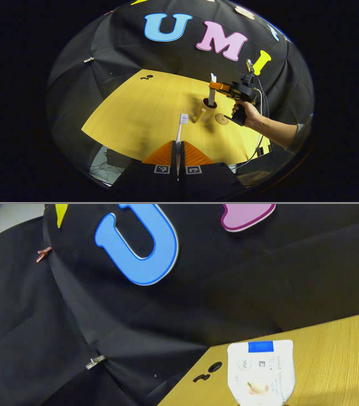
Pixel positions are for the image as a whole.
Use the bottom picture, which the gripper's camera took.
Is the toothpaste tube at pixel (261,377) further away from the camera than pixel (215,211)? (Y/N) N
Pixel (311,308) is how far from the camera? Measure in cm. Around 39.1 cm
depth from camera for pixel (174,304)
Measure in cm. Around 61.9 cm
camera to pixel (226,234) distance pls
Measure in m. Around 0.405 m
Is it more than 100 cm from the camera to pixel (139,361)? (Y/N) N
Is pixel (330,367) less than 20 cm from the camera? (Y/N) N
